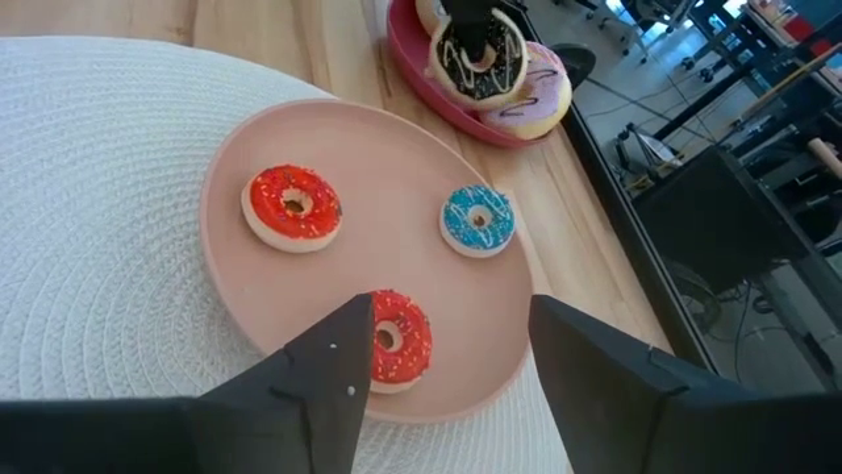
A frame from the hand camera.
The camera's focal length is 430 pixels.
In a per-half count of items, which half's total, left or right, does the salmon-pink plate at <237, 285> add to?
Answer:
Left
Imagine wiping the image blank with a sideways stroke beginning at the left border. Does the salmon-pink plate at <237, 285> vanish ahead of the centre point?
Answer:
Yes
